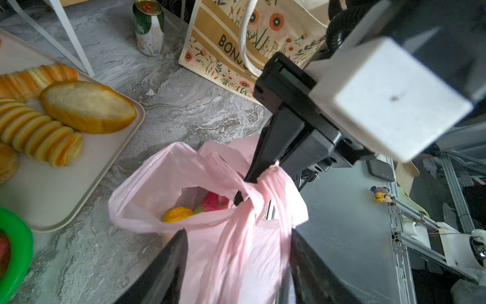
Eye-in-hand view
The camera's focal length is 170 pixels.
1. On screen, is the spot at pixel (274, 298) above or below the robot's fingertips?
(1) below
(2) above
1
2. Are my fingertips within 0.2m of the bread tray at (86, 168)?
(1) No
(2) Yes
1
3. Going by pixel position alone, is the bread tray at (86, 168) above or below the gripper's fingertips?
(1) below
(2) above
2
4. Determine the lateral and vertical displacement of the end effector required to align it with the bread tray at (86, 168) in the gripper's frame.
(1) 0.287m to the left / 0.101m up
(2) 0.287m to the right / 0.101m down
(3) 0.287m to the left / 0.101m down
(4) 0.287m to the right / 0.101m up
3
